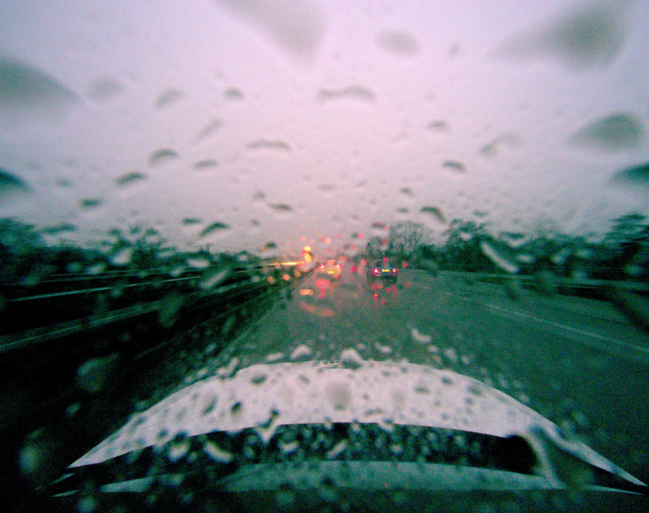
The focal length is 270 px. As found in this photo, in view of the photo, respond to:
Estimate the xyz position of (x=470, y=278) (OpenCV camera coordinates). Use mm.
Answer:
(10244, 1508, 18748)

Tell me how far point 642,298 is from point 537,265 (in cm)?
1705

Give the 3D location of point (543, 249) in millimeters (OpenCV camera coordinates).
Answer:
(21382, -685, 25973)

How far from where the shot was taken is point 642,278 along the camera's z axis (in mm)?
16864

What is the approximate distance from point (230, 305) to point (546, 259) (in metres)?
30.3

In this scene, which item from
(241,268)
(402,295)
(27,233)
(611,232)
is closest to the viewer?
(241,268)

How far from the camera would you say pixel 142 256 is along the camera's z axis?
51.1 meters

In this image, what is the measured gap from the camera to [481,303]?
8.71 metres

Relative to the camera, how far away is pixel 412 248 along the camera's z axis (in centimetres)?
1648

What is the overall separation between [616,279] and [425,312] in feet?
62.2

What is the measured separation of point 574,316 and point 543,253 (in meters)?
24.6

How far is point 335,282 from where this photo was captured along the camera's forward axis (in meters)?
21.0

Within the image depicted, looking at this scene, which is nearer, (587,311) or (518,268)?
(587,311)

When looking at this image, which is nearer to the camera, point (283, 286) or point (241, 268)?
point (241, 268)

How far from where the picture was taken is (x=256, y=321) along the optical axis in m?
6.91

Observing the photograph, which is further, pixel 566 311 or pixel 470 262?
pixel 470 262

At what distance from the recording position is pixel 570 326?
5744 millimetres

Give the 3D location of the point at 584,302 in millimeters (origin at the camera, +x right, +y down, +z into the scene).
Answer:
(8523, 1491, 8682)

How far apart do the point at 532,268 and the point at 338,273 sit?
707 inches

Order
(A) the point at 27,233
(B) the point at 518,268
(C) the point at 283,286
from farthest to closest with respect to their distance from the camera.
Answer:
(A) the point at 27,233 → (B) the point at 518,268 → (C) the point at 283,286

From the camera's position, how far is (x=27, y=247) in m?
33.1

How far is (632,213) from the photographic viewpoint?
106ft

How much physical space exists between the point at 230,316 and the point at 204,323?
3.69ft
